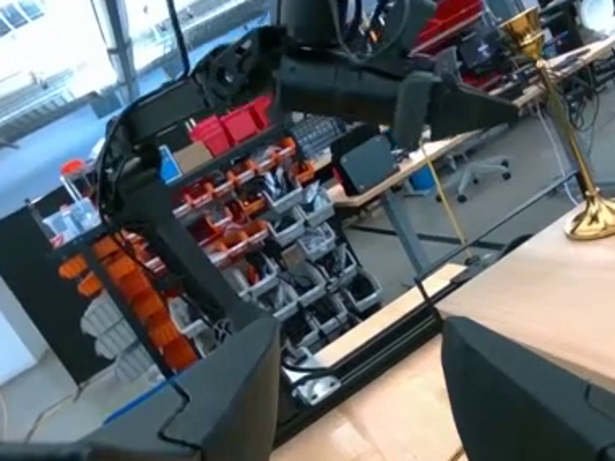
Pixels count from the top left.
<question>In this picture, how far from the camera is the surface at (216,49)?</question>
<answer>Roughly 49 cm from the viewpoint.</answer>
<question>Is the surface at (52,0) in excess of 200 cm from the lens? Return a boolean.</question>
<answer>true</answer>
<question>what's the real distance the surface at (218,193) to the surface at (132,72)</question>
<answer>303 cm or so.</answer>
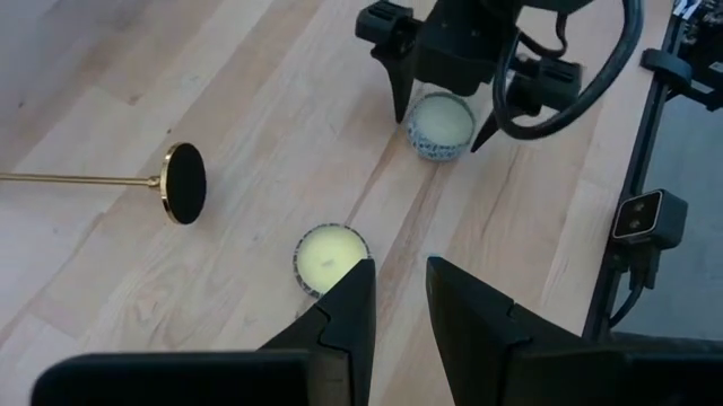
<question>In this picture, how far from the camera is the surface at (356,320)?</question>
<answer>Roughly 7 cm from the viewpoint.</answer>
<question>Is the surface at (318,329) in excess of 8.5 cm from the lens? Return a boolean.</question>
<answer>false</answer>
<question>what's the real distance the surface at (356,320) to the surface at (287,143)</question>
<answer>31 cm or so.</answer>
